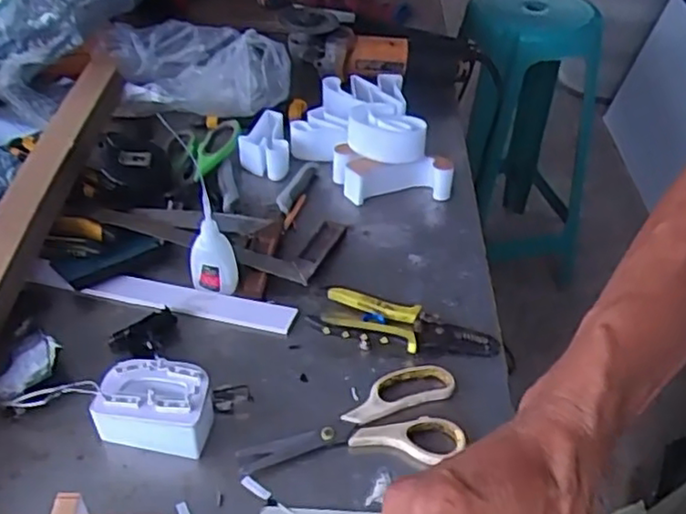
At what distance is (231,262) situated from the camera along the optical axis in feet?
2.12

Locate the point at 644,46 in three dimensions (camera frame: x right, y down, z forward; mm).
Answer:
(1065, -746, 2374)

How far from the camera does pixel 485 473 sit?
0.27 metres

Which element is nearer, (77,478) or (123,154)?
(77,478)

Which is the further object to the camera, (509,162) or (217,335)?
(509,162)

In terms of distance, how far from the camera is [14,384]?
0.55 metres

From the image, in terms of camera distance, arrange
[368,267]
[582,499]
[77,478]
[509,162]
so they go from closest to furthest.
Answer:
1. [582,499]
2. [77,478]
3. [368,267]
4. [509,162]

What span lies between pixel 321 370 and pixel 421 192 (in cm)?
30.4

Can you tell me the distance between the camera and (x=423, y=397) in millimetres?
565

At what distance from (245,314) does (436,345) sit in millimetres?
181

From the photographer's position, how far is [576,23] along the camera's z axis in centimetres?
143.7

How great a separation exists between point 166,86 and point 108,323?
0.35 m

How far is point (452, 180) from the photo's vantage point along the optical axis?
782 millimetres

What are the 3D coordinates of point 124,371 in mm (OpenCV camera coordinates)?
(-171, 89, 524)

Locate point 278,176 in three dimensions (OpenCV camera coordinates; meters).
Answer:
(-0.077, -0.096, 0.801)

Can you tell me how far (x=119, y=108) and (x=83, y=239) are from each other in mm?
265

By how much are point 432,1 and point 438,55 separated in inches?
11.01

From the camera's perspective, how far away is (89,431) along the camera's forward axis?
53.6cm

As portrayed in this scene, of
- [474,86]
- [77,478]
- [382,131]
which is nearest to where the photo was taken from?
[77,478]

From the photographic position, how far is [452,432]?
0.54m

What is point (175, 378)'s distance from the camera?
0.52 meters

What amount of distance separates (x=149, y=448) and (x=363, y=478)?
169 millimetres

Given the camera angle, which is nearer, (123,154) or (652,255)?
(652,255)
